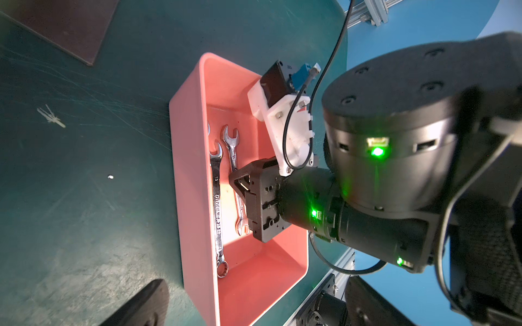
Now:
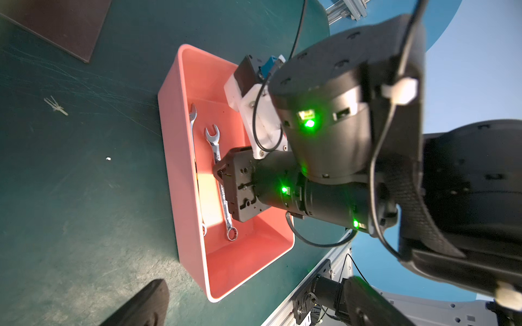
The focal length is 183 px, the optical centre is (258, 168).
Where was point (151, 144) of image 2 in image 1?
[158, 159]
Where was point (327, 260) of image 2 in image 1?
[331, 275]
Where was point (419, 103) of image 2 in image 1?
moved
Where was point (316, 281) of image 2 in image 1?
[320, 298]
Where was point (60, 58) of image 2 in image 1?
[59, 59]
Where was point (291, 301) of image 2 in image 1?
[295, 319]
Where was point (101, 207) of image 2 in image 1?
[99, 232]
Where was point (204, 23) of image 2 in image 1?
[222, 23]
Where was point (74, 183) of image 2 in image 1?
[69, 207]
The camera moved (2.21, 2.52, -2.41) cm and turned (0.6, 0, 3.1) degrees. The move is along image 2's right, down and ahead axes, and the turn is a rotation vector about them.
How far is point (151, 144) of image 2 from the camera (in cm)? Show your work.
Match in image 1: (158, 159)
Lens distortion: small
With the camera's turn undone = (158, 159) rotated by (-0.6, 0, -3.1) degrees = (158, 166)
Disparity in y = 166 - 144 = 22 px
Pixels from centre = 166 - 168 = -2 px
Depth = (focal length · move down - pixels from centre · move ahead) / disparity = (183 · 2.52 - (-2) · (-2.41)) / 22 = (461.16 - 4.82) / 22 = 456.34 / 22 = 20.7 cm
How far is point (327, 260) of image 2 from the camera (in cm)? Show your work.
Match in image 1: (331, 275)
Lens distortion: small, but non-square pixels can throw off triangulation
Depth by eye ≈ 53.6 cm
